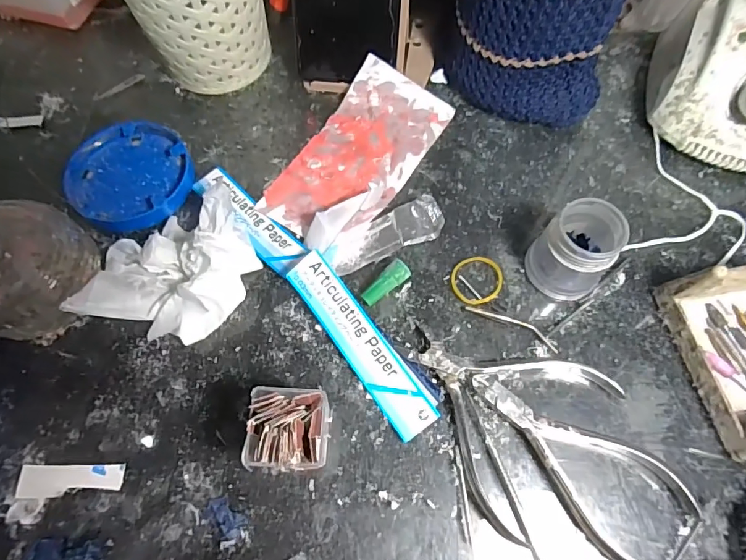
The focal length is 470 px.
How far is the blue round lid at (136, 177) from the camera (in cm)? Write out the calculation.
Endpoints: (62, 177), (195, 177)
Actual span ≈ 9.0 cm
Apparent span = 195 − 62 = 133 px
Depth = focal length × actual span / apparent span = 470 × 9.0 / 133 = 31.8 cm
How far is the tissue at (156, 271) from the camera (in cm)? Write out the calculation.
Endpoints: (61, 309), (233, 210)
Actual span ≈ 11.8 cm
Apparent span = √((233 − 61)² + (309 − 210)²) = 198 px
Depth = focal length × actual span / apparent span = 470 × 11.8 / 198 = 28.0 cm
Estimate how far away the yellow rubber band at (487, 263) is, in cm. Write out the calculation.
Endpoints: (449, 280), (503, 280)
Actual span ≈ 3.3 cm
Apparent span = 503 − 449 = 54 px
Depth = focal length × actual span / apparent span = 470 × 3.3 / 54 = 28.7 cm
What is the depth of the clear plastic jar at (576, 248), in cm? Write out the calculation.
Endpoints: (612, 204), (541, 292)
Actual span ≈ 6.6 cm
Apparent span = √((612 − 541)² + (292 − 204)²) = 113 px
Depth = focal length × actual span / apparent span = 470 × 6.6 / 113 = 27.5 cm
